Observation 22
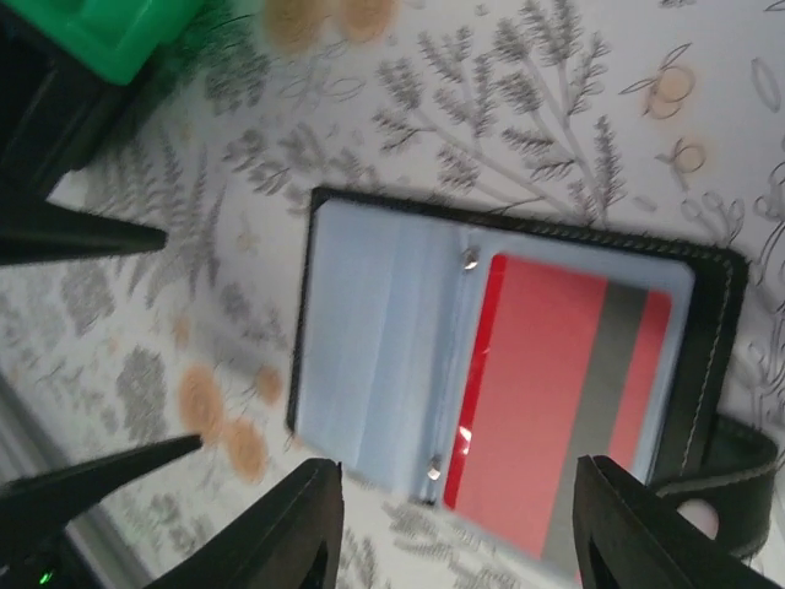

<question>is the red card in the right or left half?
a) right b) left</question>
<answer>a</answer>
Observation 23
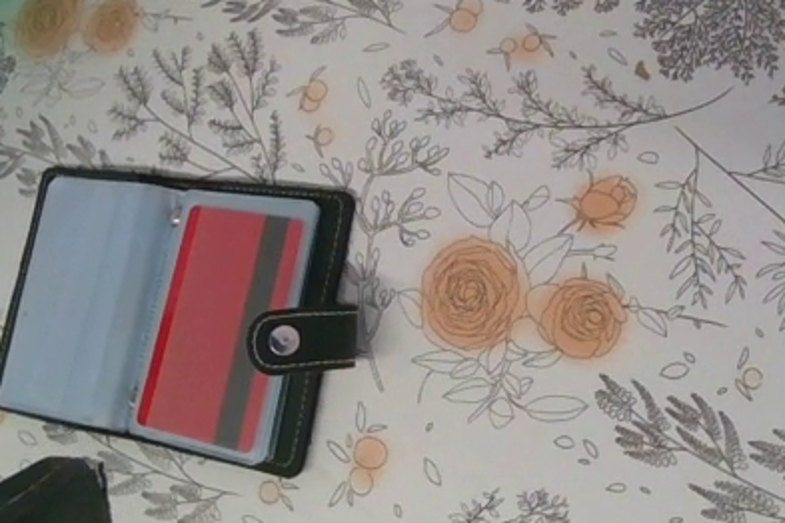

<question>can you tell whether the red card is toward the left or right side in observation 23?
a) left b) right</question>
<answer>a</answer>
